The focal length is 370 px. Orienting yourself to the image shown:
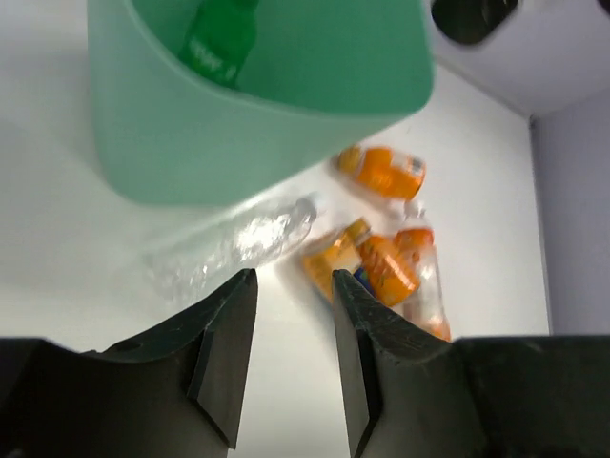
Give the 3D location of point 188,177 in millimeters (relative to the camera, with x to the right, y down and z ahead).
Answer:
(-94, -45, 294)

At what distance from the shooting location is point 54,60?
360mm

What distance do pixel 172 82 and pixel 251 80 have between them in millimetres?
281

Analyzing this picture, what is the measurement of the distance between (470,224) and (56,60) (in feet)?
2.081

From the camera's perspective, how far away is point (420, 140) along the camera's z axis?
2.081ft

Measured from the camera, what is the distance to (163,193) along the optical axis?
1.106ft

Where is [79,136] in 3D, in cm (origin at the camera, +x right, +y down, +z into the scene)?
(-22.2, -9.5, 36.0)

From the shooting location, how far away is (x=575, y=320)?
2.538 feet

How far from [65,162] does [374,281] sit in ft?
1.172

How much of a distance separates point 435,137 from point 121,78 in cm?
57.0

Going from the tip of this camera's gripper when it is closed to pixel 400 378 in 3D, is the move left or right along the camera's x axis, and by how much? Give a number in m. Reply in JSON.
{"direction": "right", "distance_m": 0.017}

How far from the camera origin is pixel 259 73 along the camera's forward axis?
40.9 centimetres

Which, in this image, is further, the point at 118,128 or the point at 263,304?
the point at 263,304

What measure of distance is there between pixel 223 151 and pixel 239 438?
1.008 feet

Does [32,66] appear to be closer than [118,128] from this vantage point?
No

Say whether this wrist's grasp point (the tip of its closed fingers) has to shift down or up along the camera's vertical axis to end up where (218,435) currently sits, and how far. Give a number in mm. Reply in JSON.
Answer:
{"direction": "down", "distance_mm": 33}

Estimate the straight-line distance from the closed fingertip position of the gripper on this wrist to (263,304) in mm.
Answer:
292

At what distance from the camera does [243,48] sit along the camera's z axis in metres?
0.368

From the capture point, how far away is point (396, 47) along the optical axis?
28.1cm

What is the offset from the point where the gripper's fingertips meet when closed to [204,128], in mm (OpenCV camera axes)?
(-50, -74, 52)

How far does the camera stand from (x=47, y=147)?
344 mm

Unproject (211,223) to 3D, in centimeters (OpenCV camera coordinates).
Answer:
(-10.7, -1.2, 41.5)

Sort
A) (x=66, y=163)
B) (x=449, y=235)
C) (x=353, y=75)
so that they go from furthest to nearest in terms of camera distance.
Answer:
(x=449, y=235), (x=66, y=163), (x=353, y=75)

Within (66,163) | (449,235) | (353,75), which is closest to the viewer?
(353,75)

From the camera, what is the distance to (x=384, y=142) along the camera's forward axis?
0.586 m

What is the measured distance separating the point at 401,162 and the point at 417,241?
4.34 inches

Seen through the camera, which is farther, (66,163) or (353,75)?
(66,163)
